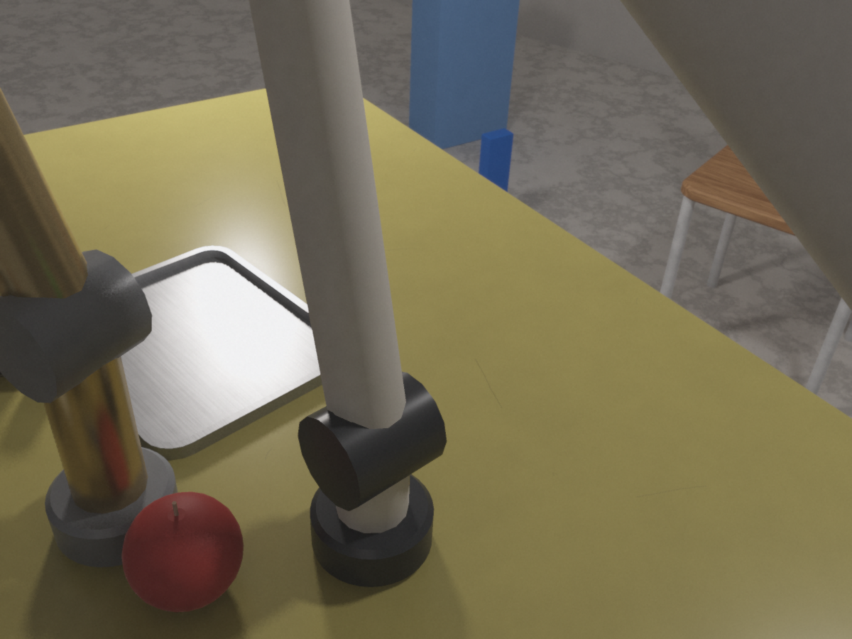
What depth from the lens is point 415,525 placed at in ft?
1.740

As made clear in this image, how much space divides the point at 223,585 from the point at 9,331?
18.8 cm

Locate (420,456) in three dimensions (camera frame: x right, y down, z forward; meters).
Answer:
(-0.003, 0.081, 0.497)

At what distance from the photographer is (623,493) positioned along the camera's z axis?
0.606m

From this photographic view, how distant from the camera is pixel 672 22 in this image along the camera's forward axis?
0.141 metres

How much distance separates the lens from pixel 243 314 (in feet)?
2.483

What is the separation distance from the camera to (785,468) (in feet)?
2.073

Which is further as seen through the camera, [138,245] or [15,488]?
[138,245]

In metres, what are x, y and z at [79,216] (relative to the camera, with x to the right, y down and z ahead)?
(-0.365, -0.108, 0.891)

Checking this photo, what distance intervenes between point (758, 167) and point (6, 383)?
0.669 metres

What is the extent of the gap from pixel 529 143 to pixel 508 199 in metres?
2.244

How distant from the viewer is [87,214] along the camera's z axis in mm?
896

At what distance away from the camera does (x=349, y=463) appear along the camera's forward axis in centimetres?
46.8

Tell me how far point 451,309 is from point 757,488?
0.305 meters

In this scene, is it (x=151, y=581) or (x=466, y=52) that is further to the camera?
(x=466, y=52)

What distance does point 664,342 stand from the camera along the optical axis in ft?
2.470

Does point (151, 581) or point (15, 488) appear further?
point (15, 488)

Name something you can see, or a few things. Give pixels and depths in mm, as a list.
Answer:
- tray (215,351): 713 mm
